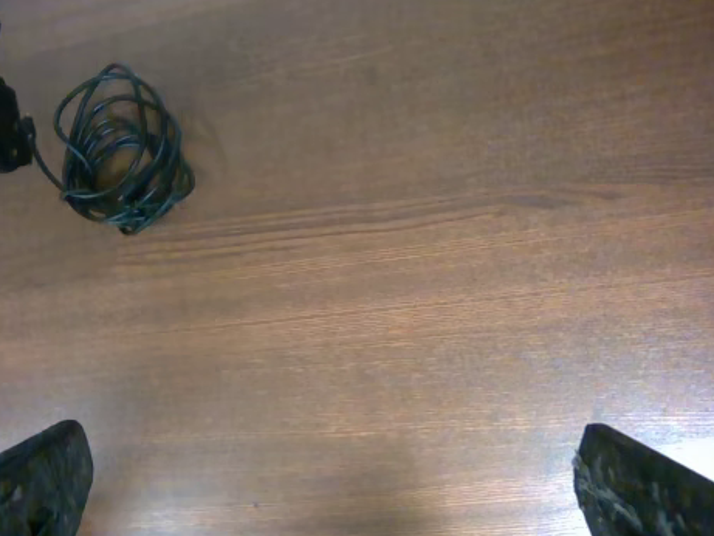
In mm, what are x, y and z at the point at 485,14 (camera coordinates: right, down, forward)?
(123, -244, 484)

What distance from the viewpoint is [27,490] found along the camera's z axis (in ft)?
0.243

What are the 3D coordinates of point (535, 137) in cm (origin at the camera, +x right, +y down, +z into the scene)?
(16.0, -11.8, 45.9)

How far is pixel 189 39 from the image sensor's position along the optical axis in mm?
531

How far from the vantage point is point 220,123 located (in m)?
0.510

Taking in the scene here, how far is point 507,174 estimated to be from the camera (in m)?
0.457

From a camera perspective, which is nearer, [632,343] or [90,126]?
[632,343]

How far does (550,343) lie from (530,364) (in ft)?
0.082

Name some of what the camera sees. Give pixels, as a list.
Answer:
- cables [124, 146]

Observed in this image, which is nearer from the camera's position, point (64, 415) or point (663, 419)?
point (663, 419)

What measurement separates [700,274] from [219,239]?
1.394 ft

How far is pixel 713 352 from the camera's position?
41.2cm

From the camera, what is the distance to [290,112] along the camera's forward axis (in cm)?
50.0

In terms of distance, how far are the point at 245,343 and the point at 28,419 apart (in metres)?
0.244

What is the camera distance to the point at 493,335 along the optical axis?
1.438 ft

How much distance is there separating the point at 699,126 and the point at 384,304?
31.0 cm

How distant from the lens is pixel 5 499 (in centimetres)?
6.9

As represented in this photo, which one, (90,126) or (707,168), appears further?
(90,126)
